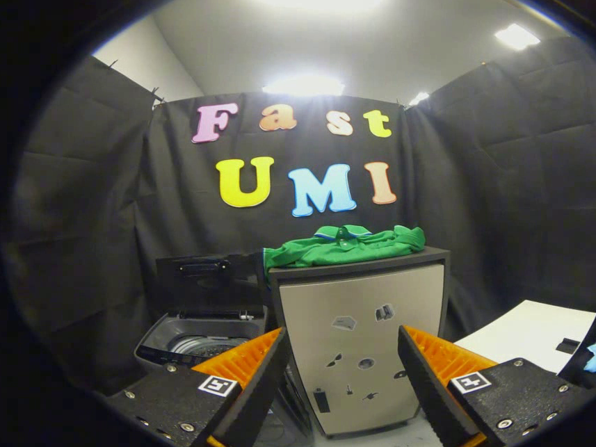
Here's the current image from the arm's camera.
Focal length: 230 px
> From this vantage point, how far off is the grey cabinet seen at 361,344, in m?
0.435 meters
> Give me the depth of point 171,133. In m, please.
1.143 meters
> Report the point-to-point distance between point 181,142 and the grey cabinet seen at 361,344. In m, please.
1.422 meters
